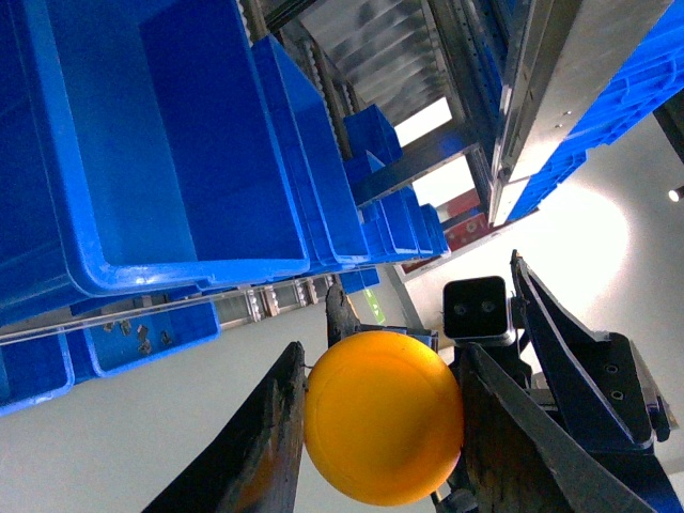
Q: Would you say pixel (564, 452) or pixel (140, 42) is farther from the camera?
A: pixel (140, 42)
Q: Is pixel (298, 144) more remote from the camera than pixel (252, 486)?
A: yes
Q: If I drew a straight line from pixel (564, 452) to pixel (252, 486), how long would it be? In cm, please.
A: ~4.8 centimetres
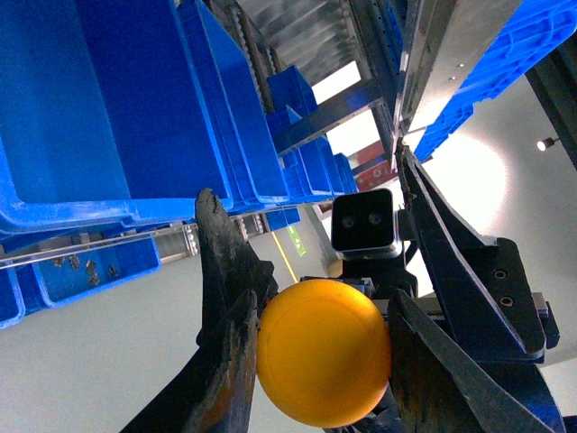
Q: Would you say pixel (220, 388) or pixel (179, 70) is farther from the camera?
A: pixel (179, 70)
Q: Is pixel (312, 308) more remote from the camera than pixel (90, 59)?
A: no
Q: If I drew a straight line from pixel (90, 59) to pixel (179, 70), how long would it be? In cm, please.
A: ~16.5 centimetres
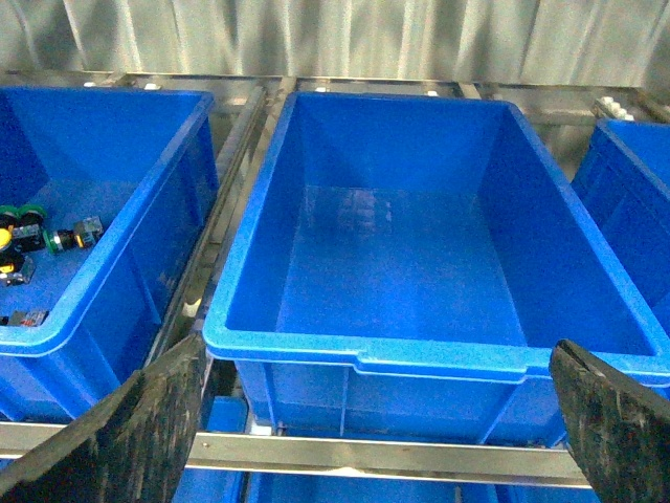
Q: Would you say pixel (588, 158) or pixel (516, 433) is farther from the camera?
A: pixel (588, 158)
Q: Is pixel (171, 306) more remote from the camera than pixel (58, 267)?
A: no
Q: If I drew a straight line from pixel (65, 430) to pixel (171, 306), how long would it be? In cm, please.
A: ~46.9 centimetres
